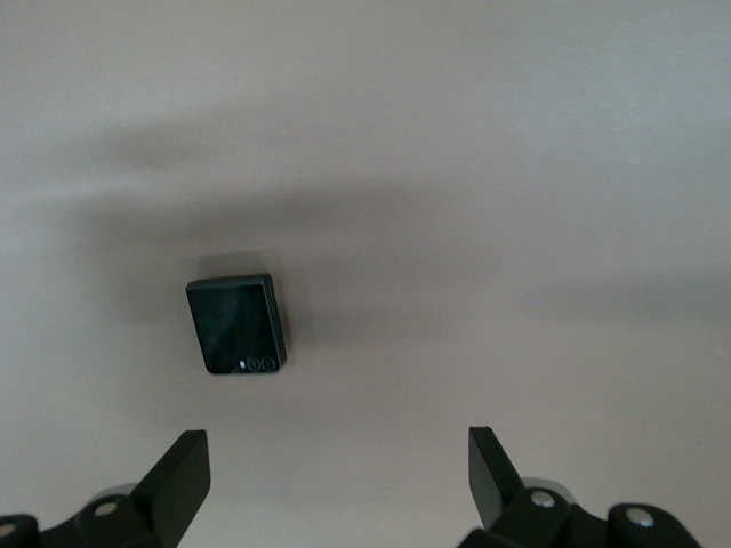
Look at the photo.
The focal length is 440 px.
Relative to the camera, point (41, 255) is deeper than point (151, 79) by 6.6 centimeters.
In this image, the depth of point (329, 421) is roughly 38.9 centimeters.
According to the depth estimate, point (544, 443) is 35.3 centimeters from the camera.
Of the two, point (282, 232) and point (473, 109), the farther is point (282, 232).
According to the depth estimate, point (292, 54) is 31.2 centimeters from the camera.
